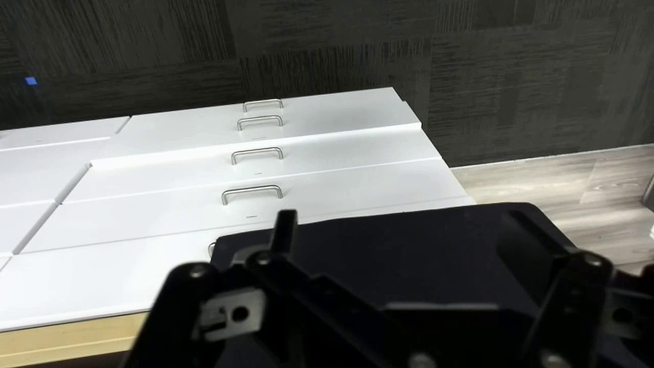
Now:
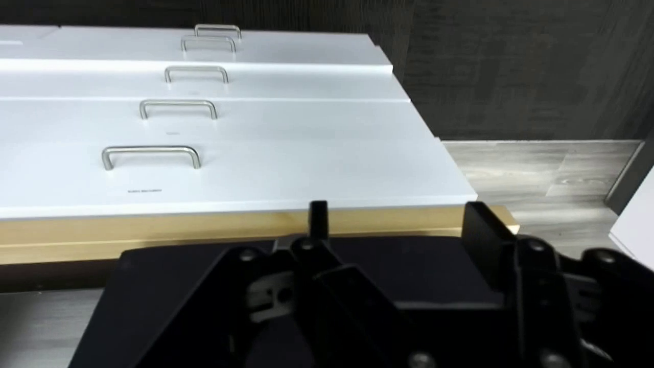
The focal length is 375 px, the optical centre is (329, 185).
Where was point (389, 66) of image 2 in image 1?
[418, 123]
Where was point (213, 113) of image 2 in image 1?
[280, 194]
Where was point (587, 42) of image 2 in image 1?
[601, 61]
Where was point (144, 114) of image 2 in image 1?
[226, 202]
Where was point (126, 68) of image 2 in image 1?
[198, 154]
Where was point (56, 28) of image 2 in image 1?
[128, 118]
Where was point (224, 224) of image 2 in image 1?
hidden
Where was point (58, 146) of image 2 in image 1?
[170, 240]
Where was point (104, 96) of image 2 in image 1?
[190, 187]
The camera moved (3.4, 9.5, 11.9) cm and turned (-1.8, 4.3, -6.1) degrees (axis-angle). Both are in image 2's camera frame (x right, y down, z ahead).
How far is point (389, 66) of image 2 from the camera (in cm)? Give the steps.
Match in image 1: (418, 123)
Lens distortion: small
Corrected for the turn = (418, 123) rotated by (1.8, -4.3, 6.1) degrees = (396, 120)
Disparity in y = 120 − 66 = 54 px
Pixels from centre = 120 − 185 = -65 px
Depth = (focal length × move down − pixels from centre × move ahead) ÷ disparity = (375 × 9.5 − (-65) × 11.9) ÷ 54 = (3562.5 − (-773.5)) ÷ 54 = 4336 ÷ 54 = 80.3 cm
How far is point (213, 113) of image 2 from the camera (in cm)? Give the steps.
Match in image 1: (280, 194)
Lens distortion: small
Corrected for the turn = (280, 194) rotated by (1.8, -4.3, 6.1) degrees = (251, 175)
Disparity in y = 175 − 113 = 62 px
Pixels from centre = 175 − 185 = -10 px
Depth = (focal length × move down − pixels from centre × move ahead) ÷ disparity = (375 × 9.5 − (-10) × 11.9) ÷ 62 = (3562.5 − (-119)) ÷ 62 = 3681.5 ÷ 62 = 59.4 cm
